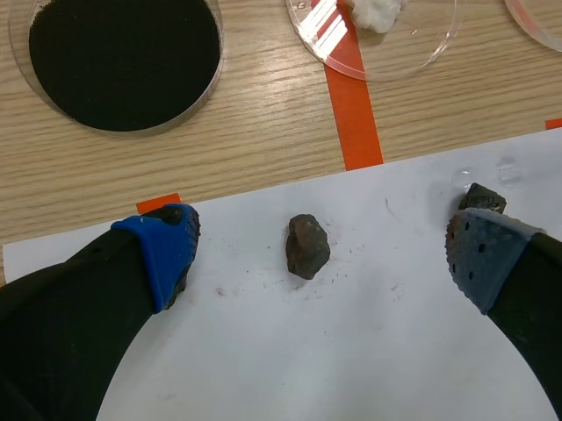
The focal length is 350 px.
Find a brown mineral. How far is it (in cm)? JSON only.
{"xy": [308, 246], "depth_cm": 14.6}
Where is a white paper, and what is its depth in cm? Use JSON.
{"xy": [351, 350], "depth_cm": 17.3}
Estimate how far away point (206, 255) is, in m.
0.163
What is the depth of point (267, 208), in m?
0.167
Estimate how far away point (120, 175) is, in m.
0.158
